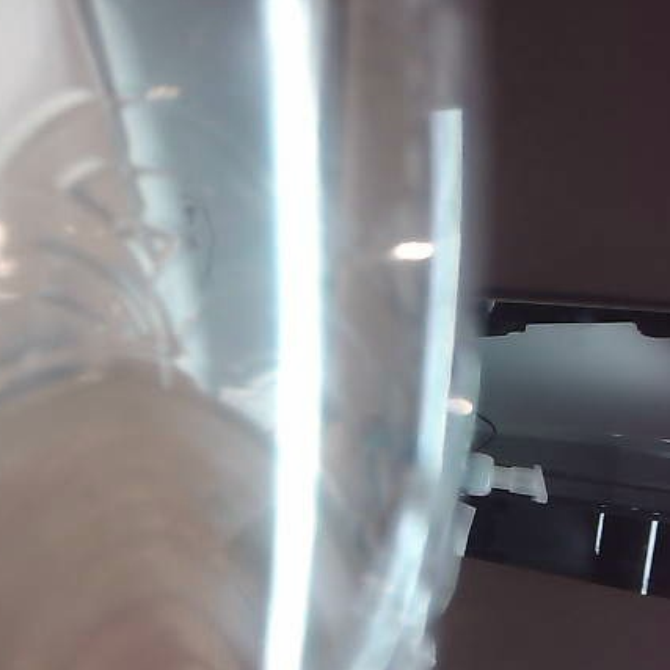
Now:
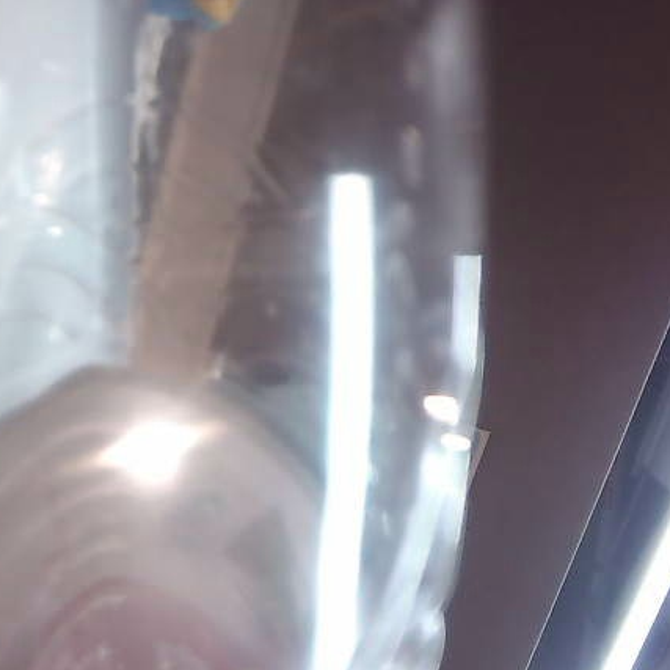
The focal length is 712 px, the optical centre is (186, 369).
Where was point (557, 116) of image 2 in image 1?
out of view
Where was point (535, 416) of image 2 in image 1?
out of view
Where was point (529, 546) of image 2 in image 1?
out of view
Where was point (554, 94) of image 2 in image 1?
out of view
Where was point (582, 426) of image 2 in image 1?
out of view
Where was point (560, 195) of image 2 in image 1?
out of view
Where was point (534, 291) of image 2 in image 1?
out of view
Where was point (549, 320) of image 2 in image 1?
out of view
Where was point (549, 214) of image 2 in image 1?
out of view
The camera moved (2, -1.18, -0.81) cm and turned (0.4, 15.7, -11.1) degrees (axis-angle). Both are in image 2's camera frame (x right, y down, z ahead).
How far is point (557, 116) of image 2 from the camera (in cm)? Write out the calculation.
In image 1: out of view, so can't triangulate
Depth ≈ 47.7 cm
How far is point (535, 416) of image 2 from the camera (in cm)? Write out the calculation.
In image 1: out of view, so can't triangulate
Depth ≈ 50.8 cm
